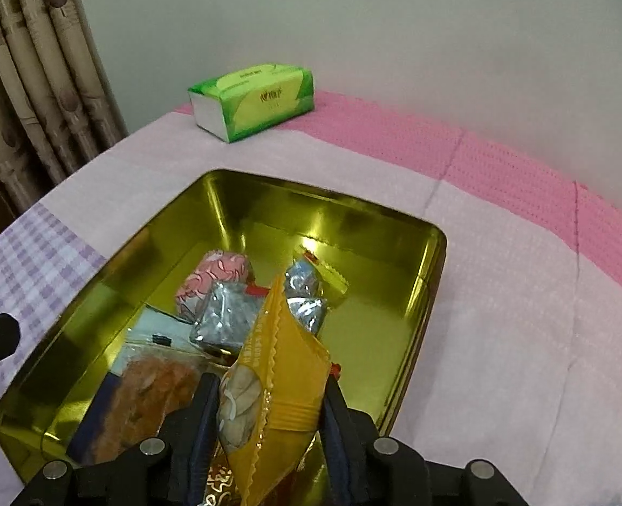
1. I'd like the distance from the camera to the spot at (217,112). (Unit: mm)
About 352 millimeters.
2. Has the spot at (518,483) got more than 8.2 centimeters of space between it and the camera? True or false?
True.
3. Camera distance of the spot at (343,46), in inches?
About 16.1 inches.
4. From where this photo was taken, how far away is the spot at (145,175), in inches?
About 13.2 inches.
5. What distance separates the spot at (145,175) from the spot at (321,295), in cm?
About 26.0 centimeters.
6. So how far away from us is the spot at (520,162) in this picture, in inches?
About 13.2 inches.
